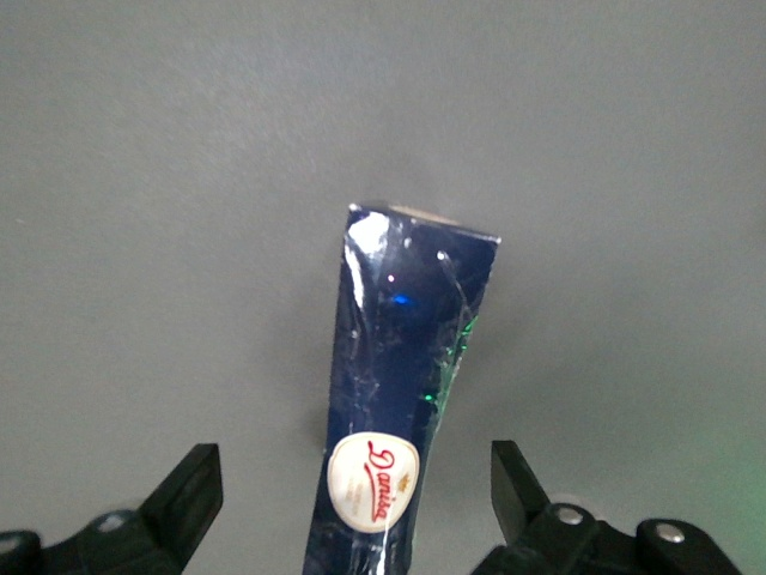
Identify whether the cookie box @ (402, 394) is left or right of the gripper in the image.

right

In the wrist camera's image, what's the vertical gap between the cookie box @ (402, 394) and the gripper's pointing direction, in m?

up: 0.022 m

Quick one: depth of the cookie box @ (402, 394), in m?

approximately 0.150 m

